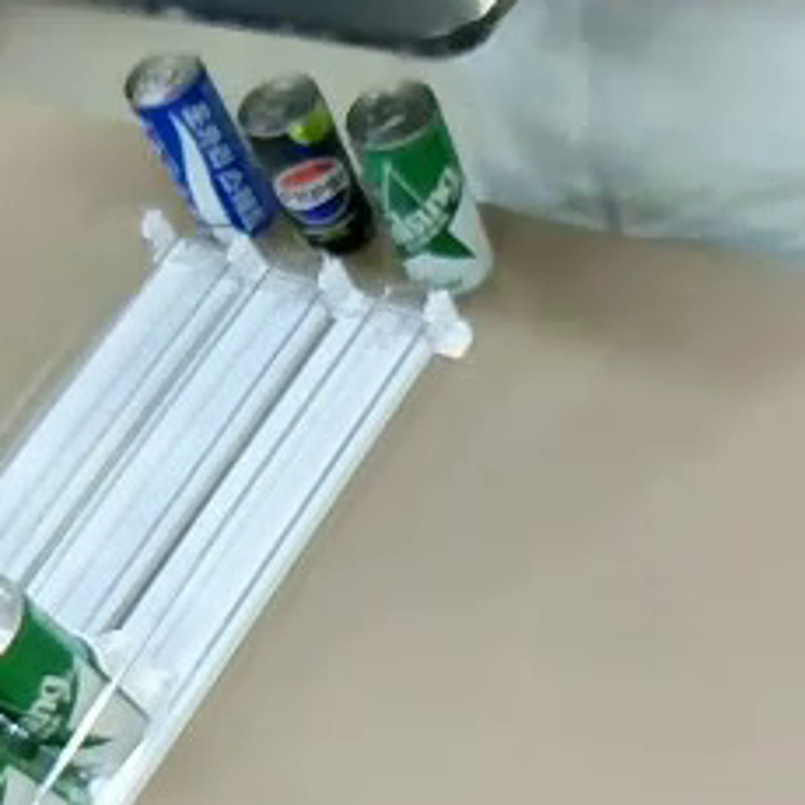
To grasp the green can at <414, 173>, the gripper must open about 5 cm.
In this image, the depth of the white can rack at <155, 498> is roughly 73 cm.
The estimated depth of the green can at <414, 173> from the camera is 65 cm.
The white can rack at <155, 498> and the green can at <414, 173> sit about 24 cm from each other.
